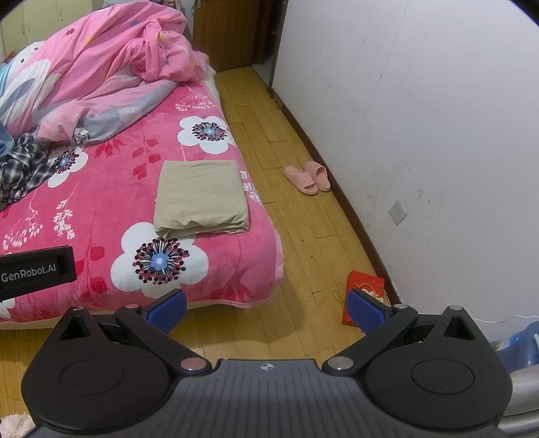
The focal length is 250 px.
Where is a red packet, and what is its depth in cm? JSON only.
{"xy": [358, 280], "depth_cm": 109.5}
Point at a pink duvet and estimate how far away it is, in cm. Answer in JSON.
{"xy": [96, 206], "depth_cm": 59.8}
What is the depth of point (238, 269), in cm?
59.6
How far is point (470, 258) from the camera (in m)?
0.66
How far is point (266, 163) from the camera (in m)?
1.48
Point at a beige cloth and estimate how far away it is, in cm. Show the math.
Position in the image: (201, 196)
Edges: (156, 200), (245, 196)
Size in pixels = sqrt((245 - 156)^2 + (200 - 196)^2) = 89 px
Physical size: about 22.7 cm
Depth = focal length * physical size / size in pixels = 250 * 22.7 / 89 = 63.8 cm
